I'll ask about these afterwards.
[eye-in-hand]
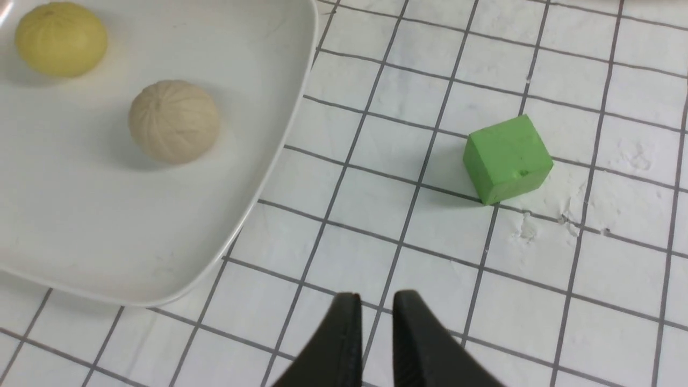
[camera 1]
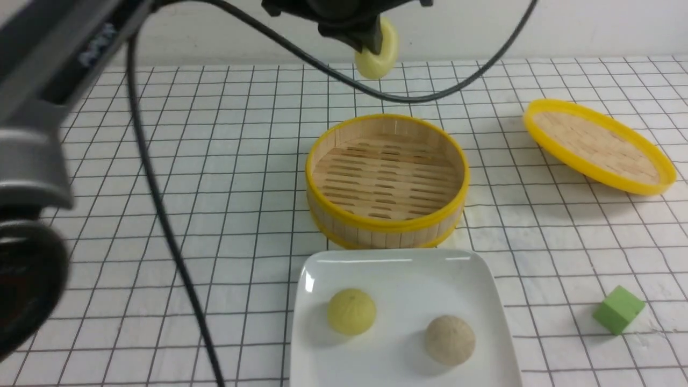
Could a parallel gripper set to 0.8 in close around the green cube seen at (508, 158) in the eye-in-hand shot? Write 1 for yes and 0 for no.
0

